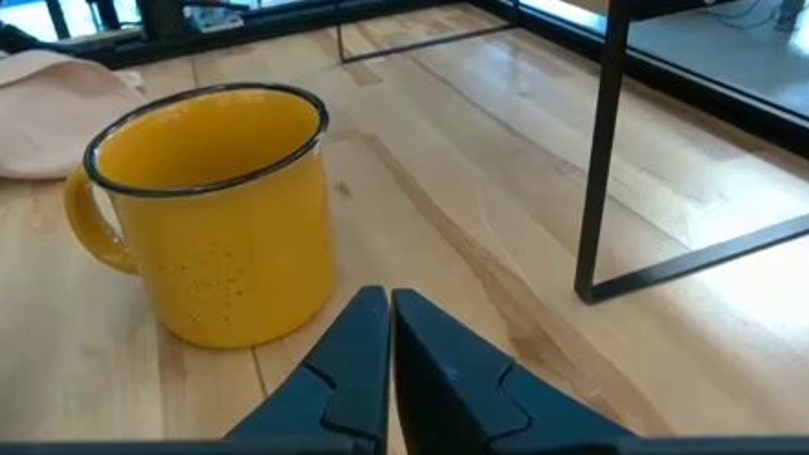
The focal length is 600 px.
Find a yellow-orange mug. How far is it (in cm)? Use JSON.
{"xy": [211, 213], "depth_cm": 24.1}
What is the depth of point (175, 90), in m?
0.609
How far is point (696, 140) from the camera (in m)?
0.421
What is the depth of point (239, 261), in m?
0.258
